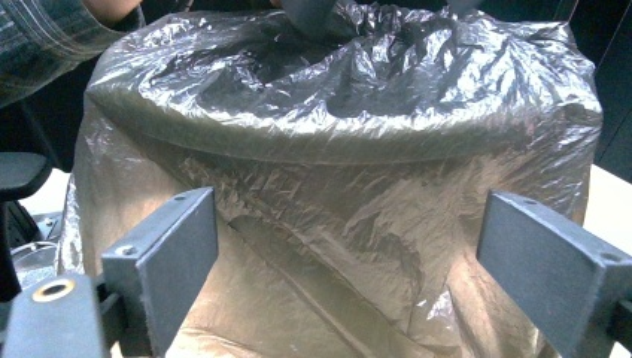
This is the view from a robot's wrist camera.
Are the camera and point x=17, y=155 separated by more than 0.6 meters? no
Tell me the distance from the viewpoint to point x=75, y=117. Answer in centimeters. roughly 116.1 centimeters
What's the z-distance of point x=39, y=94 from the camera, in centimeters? roughly 108.5 centimeters
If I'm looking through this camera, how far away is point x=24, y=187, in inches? roughly 14.8 inches
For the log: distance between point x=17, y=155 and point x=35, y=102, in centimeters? roughly 92.7 centimeters
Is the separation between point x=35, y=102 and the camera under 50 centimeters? no
